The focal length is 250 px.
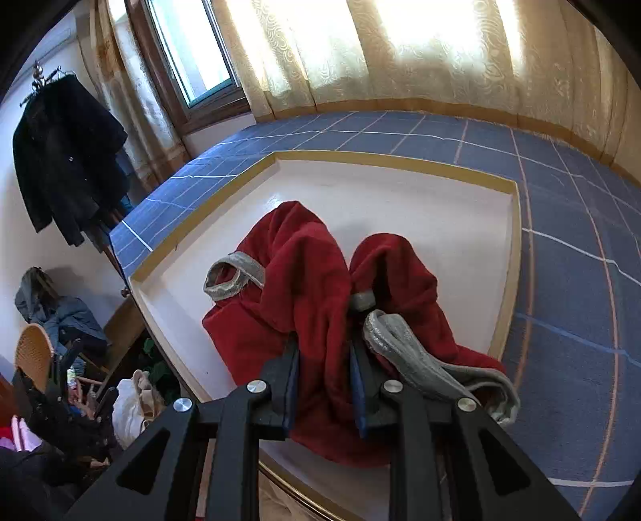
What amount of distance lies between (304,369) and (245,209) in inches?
8.59

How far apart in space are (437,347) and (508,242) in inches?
4.85

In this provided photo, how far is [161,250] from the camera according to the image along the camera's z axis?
0.239 m

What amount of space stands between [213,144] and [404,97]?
951 mm

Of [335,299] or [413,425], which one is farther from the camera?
[335,299]

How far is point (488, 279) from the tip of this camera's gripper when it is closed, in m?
0.113

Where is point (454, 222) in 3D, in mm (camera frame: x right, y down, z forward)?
(106, -43, 176)

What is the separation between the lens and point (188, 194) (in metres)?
0.416

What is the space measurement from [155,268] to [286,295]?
21.4 cm

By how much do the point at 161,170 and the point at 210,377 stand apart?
1.524 m

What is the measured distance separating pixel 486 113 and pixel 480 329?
44.8cm

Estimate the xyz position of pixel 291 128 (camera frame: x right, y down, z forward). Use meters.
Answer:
(-0.075, -0.349, 0.508)

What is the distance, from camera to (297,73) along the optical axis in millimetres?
467

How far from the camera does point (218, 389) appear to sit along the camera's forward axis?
0.136m

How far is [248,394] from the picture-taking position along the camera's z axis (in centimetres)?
7.1

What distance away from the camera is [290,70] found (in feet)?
1.529

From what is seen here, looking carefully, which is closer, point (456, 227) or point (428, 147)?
point (456, 227)

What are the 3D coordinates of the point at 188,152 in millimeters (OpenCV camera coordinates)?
(-804, -739, 1182)

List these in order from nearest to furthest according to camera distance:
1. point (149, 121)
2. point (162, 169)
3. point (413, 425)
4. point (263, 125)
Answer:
1. point (413, 425)
2. point (263, 125)
3. point (149, 121)
4. point (162, 169)

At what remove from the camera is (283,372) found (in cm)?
8.4

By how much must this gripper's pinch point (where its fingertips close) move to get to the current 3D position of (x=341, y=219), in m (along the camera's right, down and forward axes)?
(0.015, -0.084, 0.080)

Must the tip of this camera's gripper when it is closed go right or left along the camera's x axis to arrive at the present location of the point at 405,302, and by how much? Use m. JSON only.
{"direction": "right", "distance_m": 0.034}

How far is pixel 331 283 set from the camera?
0.109m

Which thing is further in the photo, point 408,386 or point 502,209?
point 502,209

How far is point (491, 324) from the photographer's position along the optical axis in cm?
11.8

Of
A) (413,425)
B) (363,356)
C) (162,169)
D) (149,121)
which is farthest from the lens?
(162,169)

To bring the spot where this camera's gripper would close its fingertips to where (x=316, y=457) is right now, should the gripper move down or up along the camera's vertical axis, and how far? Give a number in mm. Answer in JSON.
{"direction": "down", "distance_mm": 55}
